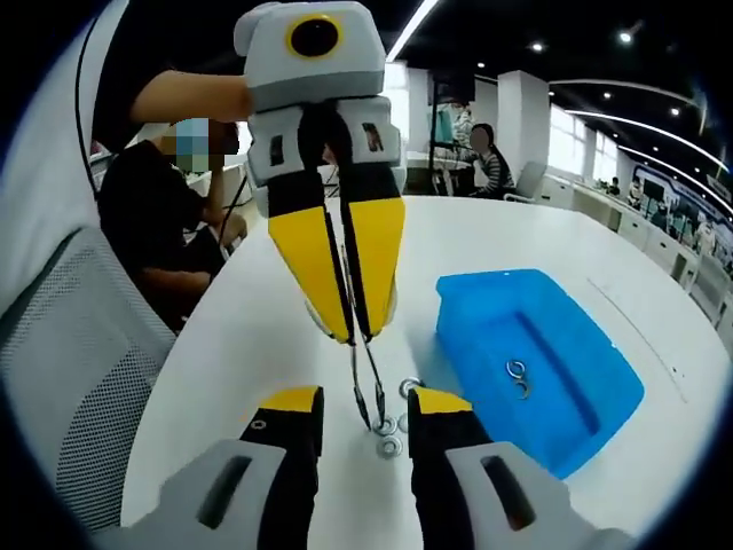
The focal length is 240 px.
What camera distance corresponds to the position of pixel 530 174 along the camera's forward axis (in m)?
1.689

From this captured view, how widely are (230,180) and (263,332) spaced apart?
400.0 cm

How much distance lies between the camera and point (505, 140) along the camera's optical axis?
3.160 m

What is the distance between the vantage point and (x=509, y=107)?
277.4cm

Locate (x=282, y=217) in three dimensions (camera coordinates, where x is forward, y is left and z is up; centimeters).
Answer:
(8.1, 3.1, 2.2)

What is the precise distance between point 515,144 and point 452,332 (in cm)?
426.5

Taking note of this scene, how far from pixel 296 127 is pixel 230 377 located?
7.27 inches

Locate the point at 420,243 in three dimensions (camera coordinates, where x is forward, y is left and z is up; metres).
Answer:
(0.371, -0.083, 0.056)

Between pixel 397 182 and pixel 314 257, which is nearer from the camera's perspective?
pixel 314 257

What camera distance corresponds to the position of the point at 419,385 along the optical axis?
0.164m

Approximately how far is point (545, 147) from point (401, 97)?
265.5 centimetres

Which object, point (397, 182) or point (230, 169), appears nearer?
point (397, 182)

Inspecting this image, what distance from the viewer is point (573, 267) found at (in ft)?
1.015

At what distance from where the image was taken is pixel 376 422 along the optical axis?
0.139 meters

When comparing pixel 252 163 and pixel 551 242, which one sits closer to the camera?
pixel 252 163

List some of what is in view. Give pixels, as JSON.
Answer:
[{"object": "tweezers", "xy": [379, 395]}, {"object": "mesh chair", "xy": [80, 344]}]

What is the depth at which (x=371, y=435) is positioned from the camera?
0.430 feet

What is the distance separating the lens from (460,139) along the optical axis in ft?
5.019
